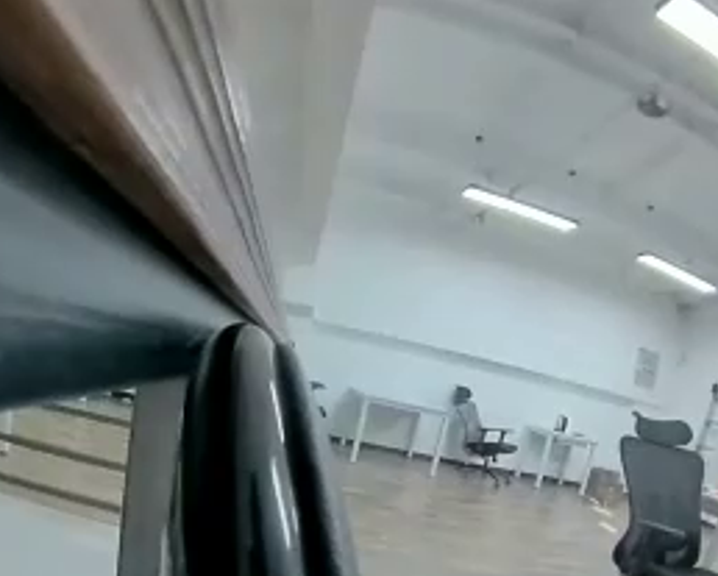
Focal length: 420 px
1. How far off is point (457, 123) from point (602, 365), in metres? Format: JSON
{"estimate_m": 3.88}
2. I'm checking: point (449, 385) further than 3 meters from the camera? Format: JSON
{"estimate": true}
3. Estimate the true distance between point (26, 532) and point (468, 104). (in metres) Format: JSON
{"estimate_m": 4.44}
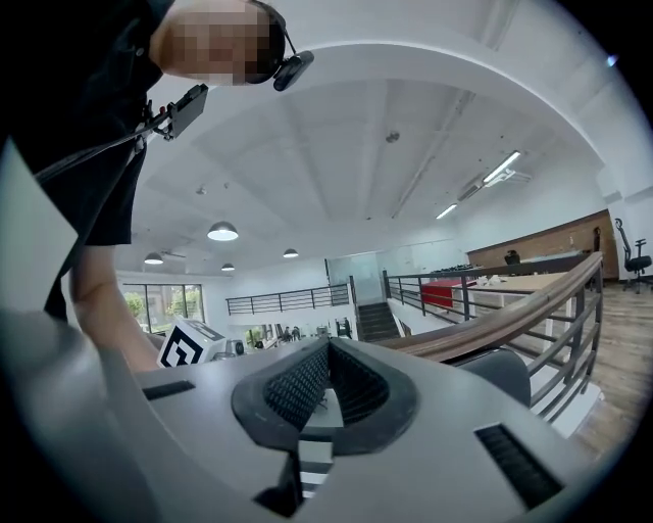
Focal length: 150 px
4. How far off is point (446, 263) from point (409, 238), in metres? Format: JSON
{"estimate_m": 1.99}
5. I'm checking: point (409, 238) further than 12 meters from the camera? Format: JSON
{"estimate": false}
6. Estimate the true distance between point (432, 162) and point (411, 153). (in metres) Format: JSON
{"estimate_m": 0.56}
